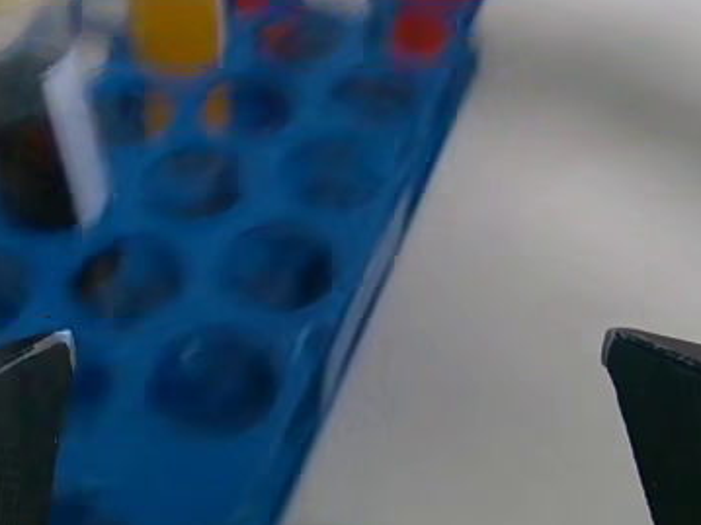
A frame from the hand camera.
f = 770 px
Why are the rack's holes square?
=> The rack's holes are round, not square.
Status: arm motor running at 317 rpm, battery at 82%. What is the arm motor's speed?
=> The arm motor is running at 317 rpm.
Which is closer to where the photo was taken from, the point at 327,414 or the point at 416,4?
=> point at 327,414
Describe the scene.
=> A blurry close-up shows a rack with rows of round holes next to a plain pale surface. A few items sit in or near the holes toward the top left, including a dark one with a white label-like strip. Two dark gripper fingers reach in from the left and right edges.
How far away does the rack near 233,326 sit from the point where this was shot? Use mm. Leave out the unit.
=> 174
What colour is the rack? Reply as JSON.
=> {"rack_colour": "blue"}
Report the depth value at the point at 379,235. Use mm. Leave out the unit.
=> 197
